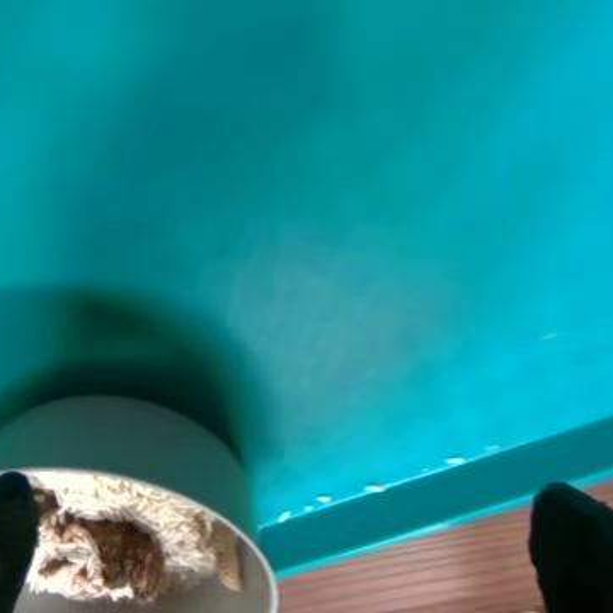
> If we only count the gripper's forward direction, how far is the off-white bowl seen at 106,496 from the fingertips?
around 7.7 cm
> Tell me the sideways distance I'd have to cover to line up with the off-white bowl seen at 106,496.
6.4 cm to the left
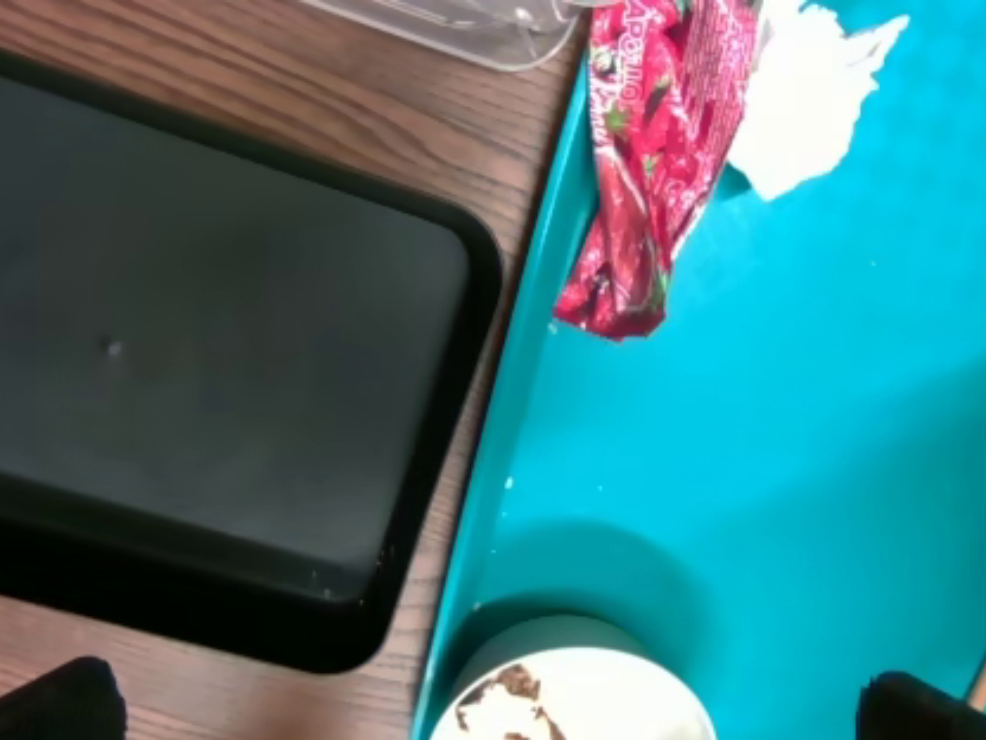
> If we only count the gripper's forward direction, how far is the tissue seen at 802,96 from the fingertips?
around 20.8 cm
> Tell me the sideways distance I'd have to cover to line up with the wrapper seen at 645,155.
5.3 cm to the right
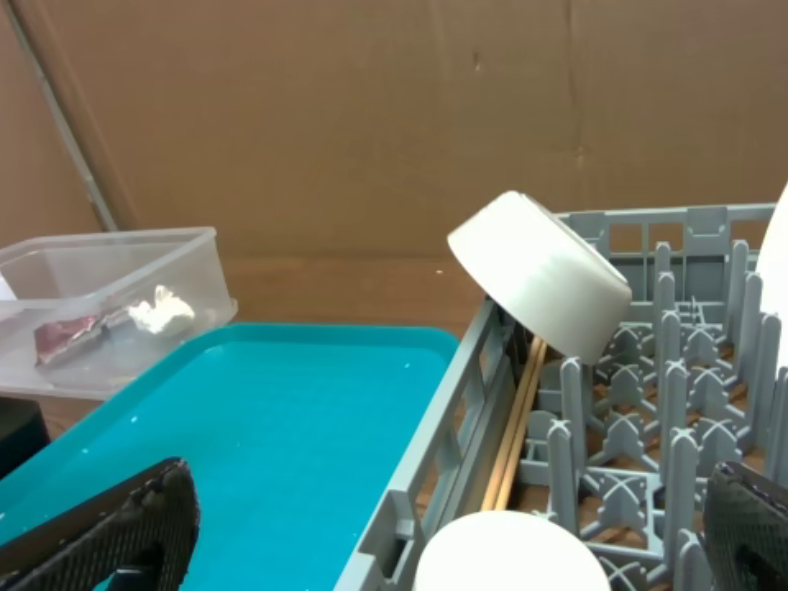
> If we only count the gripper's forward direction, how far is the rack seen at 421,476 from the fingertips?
around 10.1 cm
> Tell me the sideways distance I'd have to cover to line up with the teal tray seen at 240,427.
17.0 cm to the left
